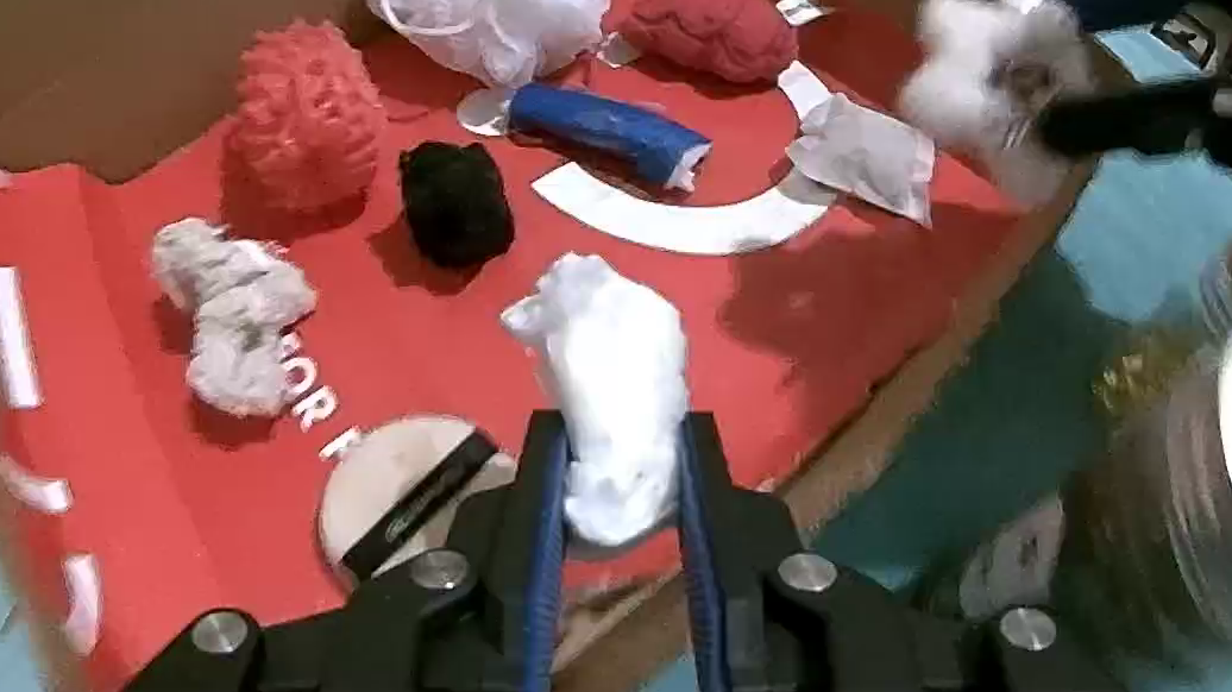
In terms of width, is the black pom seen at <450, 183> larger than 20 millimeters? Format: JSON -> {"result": true}
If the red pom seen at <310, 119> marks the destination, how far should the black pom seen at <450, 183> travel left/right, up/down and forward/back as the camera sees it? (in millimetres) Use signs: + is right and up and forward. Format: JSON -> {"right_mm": -44, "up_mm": 20, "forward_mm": -4}
